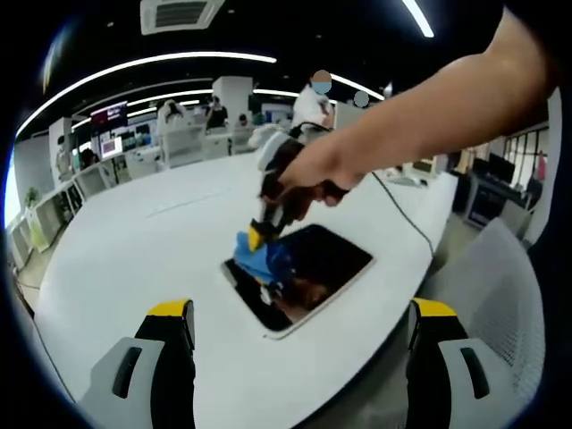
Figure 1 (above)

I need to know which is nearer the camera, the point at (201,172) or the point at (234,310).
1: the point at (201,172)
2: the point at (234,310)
2: the point at (234,310)
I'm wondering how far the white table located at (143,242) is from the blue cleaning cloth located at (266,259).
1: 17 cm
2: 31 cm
2: 31 cm
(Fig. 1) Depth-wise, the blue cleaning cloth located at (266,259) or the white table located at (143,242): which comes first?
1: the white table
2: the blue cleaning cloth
2: the blue cleaning cloth
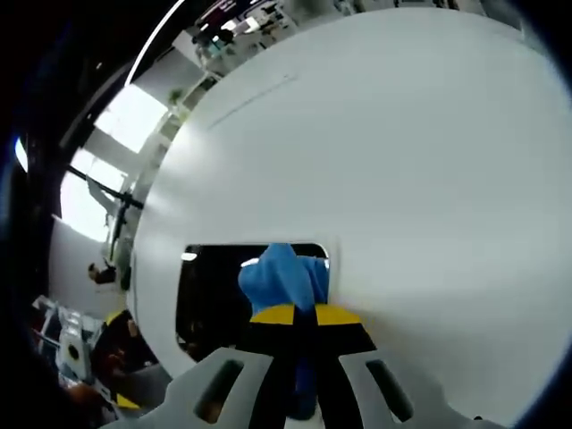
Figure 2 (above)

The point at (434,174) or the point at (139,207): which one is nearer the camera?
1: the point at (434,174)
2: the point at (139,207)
1: the point at (434,174)
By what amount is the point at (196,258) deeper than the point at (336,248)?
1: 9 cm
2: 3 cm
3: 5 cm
1: 9 cm
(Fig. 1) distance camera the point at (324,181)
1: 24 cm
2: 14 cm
1: 24 cm
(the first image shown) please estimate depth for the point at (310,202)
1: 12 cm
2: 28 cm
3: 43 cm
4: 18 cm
2: 28 cm
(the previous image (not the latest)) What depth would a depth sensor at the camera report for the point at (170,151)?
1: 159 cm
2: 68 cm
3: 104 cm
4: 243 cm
1: 159 cm
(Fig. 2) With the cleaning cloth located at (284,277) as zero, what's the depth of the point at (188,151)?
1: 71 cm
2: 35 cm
2: 35 cm
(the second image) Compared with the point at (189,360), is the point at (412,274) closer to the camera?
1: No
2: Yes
2: Yes
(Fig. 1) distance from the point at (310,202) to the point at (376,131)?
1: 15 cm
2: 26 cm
1: 15 cm
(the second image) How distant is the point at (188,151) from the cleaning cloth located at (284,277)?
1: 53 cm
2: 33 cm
1: 53 cm
